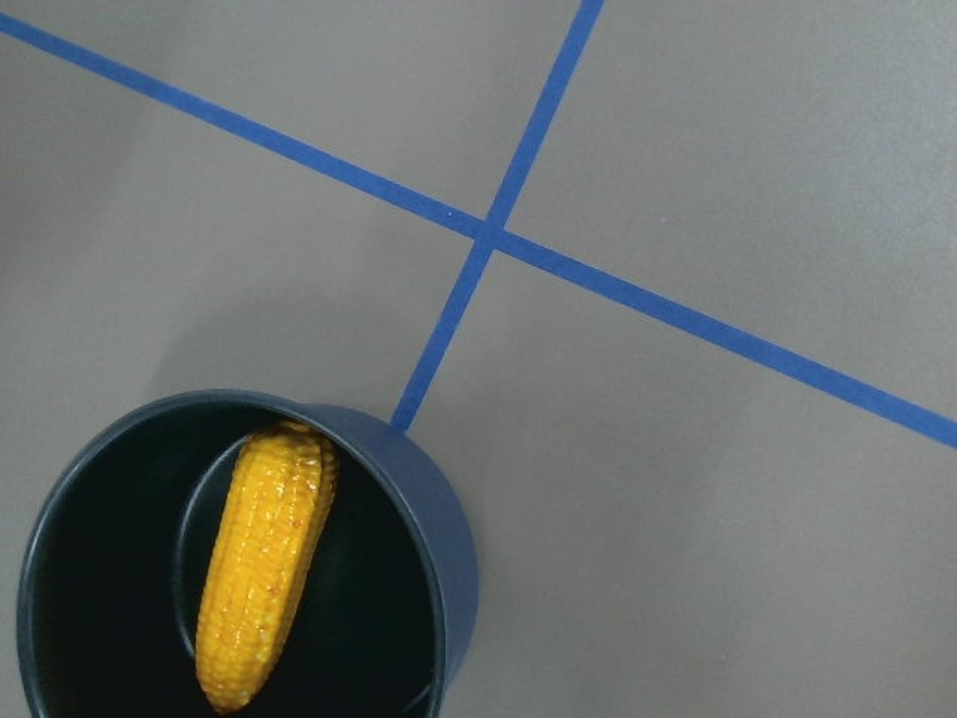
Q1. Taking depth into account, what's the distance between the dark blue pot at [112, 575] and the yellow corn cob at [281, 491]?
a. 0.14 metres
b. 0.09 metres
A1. b.

